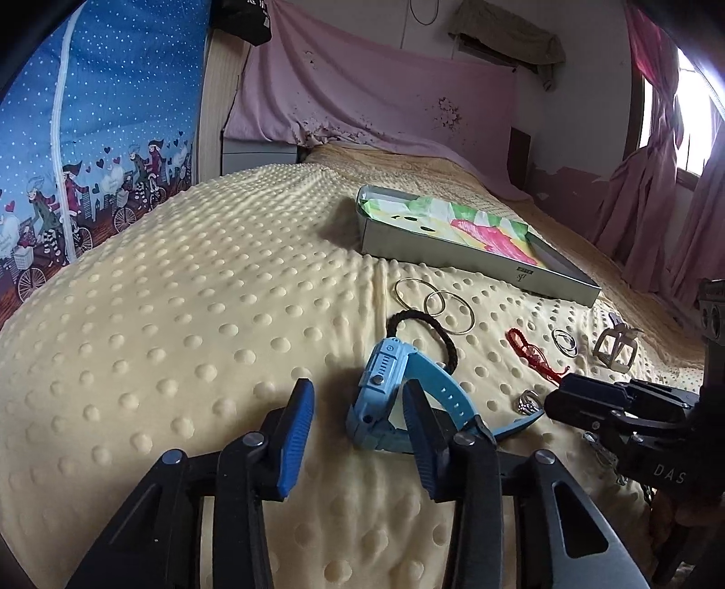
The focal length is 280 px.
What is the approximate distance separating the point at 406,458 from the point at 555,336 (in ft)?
0.649

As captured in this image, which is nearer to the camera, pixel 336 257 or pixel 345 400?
pixel 345 400

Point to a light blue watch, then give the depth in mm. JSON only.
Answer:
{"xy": [385, 394], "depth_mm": 114}

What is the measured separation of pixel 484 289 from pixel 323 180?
16.69 inches

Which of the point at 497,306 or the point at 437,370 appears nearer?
the point at 437,370

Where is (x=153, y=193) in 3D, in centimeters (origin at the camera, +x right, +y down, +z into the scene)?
(-66.6, -39.8, 66.3)

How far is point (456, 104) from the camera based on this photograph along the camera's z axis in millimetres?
1303

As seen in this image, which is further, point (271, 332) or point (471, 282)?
point (471, 282)

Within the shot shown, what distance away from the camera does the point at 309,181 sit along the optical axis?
1.554ft

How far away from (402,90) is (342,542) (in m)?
1.886

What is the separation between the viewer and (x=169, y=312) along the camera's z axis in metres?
0.142

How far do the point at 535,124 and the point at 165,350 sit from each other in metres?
2.251

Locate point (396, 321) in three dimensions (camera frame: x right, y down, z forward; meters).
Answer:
(0.026, 0.003, 0.187)

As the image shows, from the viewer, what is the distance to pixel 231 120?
3.499 feet

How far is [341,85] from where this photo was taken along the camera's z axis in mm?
1195

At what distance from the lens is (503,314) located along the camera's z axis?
22.8 cm

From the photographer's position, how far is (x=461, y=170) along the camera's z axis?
1.165 meters

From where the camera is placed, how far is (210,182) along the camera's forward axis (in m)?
0.409
